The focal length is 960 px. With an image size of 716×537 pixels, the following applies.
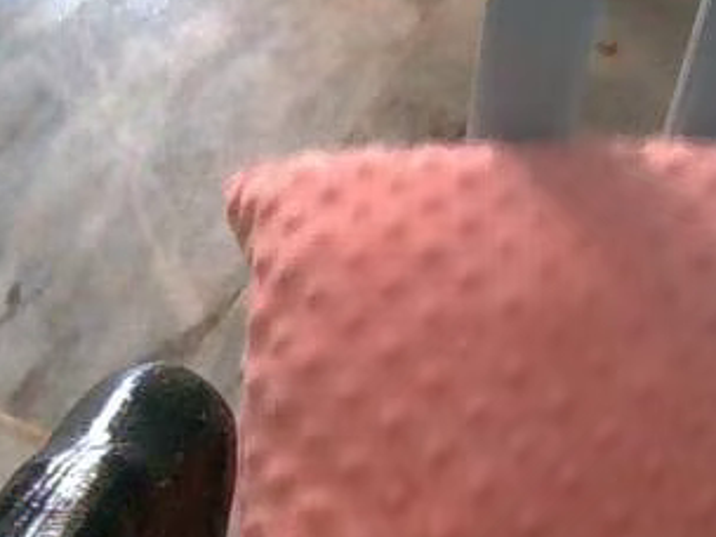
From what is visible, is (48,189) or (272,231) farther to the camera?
(48,189)

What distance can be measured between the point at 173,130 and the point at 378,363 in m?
0.601

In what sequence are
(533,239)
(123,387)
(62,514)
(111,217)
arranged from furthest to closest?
(111,217) > (533,239) > (123,387) > (62,514)

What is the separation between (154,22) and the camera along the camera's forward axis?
96.7 cm

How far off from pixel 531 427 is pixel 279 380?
0.091m

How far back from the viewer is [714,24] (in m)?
0.387

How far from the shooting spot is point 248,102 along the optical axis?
908 millimetres

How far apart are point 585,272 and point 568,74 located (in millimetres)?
100

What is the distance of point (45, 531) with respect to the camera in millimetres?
70

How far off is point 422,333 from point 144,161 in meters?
0.581

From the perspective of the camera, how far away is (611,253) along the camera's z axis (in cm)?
34.5

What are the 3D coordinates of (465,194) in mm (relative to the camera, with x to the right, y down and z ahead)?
(43, -29, 378)

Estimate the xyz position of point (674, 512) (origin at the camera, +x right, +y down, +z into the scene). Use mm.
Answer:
(101, 78, 290)

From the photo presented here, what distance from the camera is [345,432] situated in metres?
0.320

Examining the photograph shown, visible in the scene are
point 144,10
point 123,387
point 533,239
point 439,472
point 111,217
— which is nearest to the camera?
point 123,387

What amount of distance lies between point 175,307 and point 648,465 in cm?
53.6

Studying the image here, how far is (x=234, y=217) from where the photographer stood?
0.425m

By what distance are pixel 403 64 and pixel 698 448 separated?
2.274 feet

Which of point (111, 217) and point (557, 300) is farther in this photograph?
point (111, 217)

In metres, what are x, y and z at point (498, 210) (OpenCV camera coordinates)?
(0.055, -0.022, 0.367)

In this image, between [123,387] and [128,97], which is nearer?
[123,387]

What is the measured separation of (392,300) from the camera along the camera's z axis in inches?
13.57

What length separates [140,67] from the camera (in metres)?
0.932
